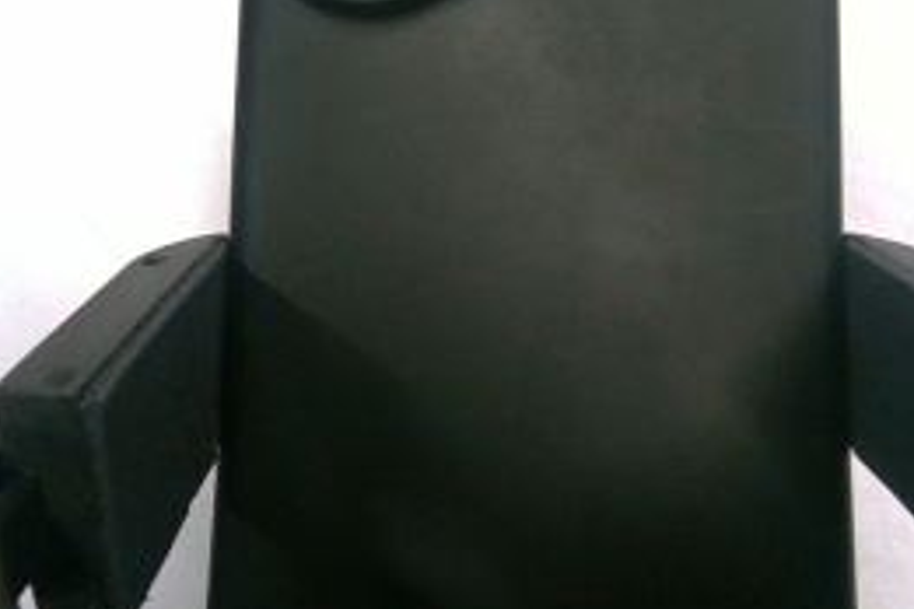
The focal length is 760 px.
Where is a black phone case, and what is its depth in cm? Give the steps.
Position in the image: (534, 393)
Endpoints: (236, 241), (838, 241)
Apparent size = 838 - 236 = 602 px
True size ~ 6.4 cm
Distance = focal length * true size / apparent size = 760 * 6.4 / 602 = 8.1 cm
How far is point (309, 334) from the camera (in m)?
0.079
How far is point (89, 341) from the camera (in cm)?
7.0
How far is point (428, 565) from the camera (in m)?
0.077
